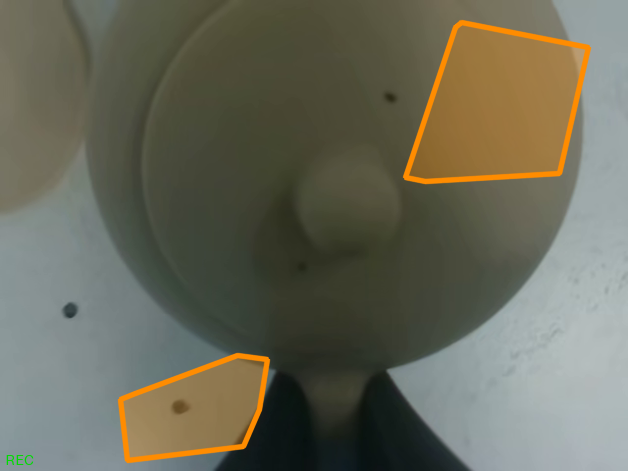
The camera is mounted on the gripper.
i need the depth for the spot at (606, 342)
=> 218mm
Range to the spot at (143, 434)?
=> 265mm
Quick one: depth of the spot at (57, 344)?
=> 266mm
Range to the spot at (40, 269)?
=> 262mm
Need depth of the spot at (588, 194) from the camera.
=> 213mm
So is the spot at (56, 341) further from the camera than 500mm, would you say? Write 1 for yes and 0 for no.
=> 0
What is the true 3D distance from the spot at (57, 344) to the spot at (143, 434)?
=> 55mm
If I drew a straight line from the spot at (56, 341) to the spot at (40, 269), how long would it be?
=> 33mm
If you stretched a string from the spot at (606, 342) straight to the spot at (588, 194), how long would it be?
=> 54mm
